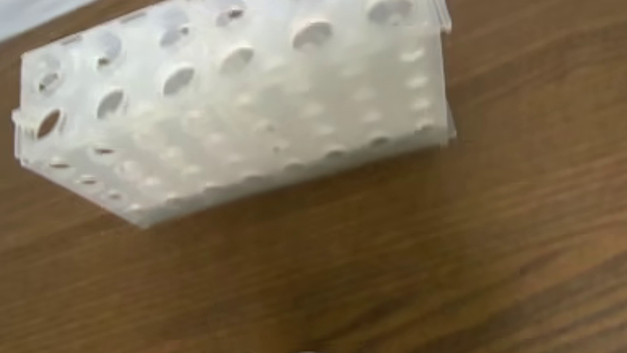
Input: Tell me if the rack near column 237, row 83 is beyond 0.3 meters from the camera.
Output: no
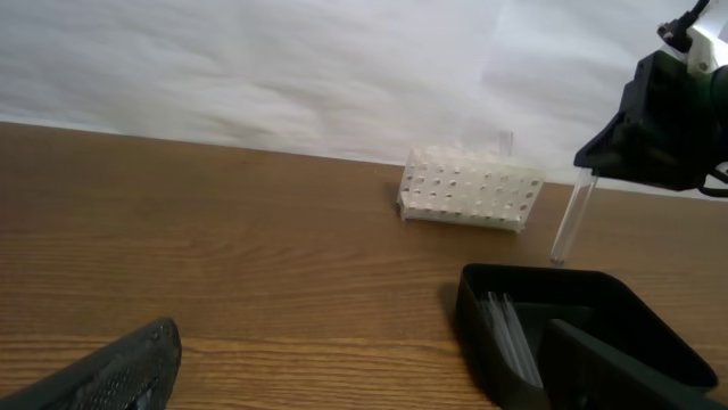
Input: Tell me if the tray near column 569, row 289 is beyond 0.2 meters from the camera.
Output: yes
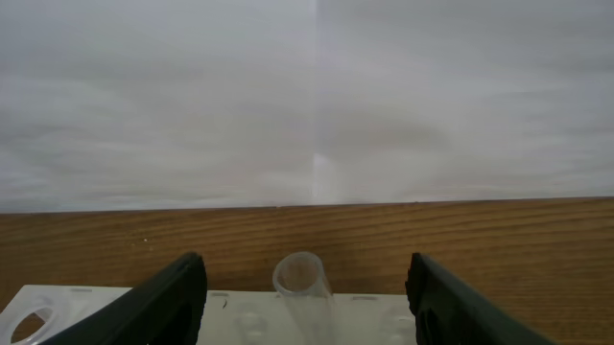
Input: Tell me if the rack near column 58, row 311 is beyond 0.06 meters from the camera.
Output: yes
